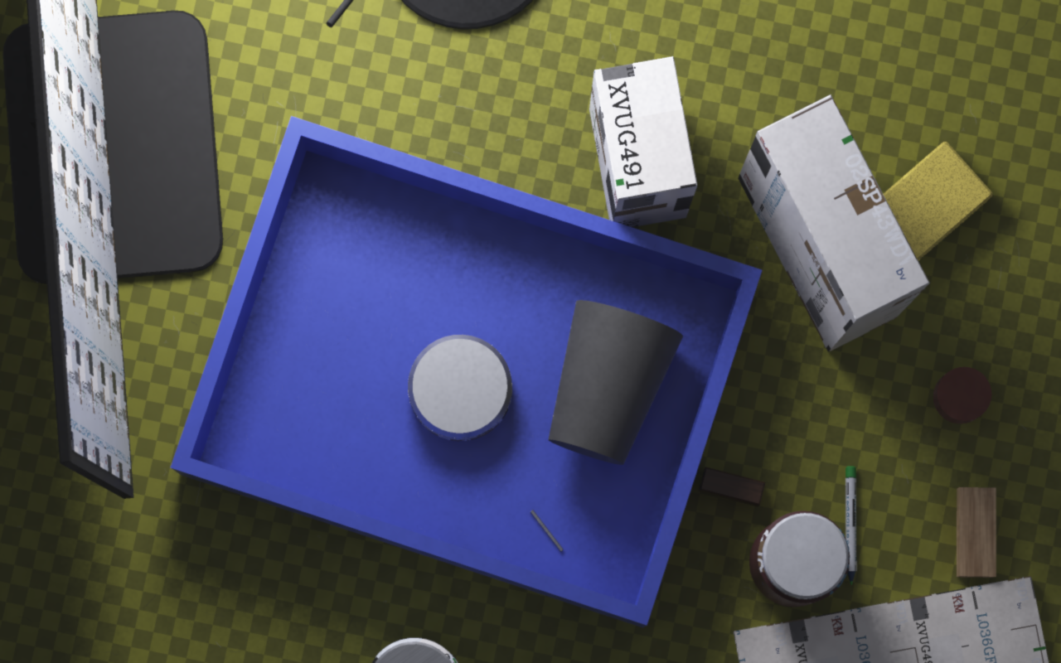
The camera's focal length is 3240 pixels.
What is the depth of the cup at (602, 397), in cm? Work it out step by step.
True span ~ 12.0 cm
Opposite edges: (584, 454), (631, 312)
Span in the image = sqrt((631 - 584)**2 + (454 - 312)**2) = 150 px
Depth = focal length * true span / span in the image = 3240 * 12.0 / 150 = 259.2 cm
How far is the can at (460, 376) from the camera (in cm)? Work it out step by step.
True span ~ 8.6 cm
Opposite edges: (460, 335), (460, 440)
Span in the image = 440 - 335 = 105 px
Depth = focal length * true span / span in the image = 3240 * 8.6 / 105 = 265.4 cm
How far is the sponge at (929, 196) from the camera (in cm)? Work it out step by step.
True span ~ 6.0 cm
Opposite edges: (908, 172), (956, 228)
Span in the image = sqrt((956 - 908)**2 + (228 - 172)**2) = 74 px
Depth = focal length * true span / span in the image = 3240 * 6.0 / 74 = 262.7 cm
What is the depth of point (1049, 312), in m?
2.68
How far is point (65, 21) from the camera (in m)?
2.40
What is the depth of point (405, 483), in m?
2.66
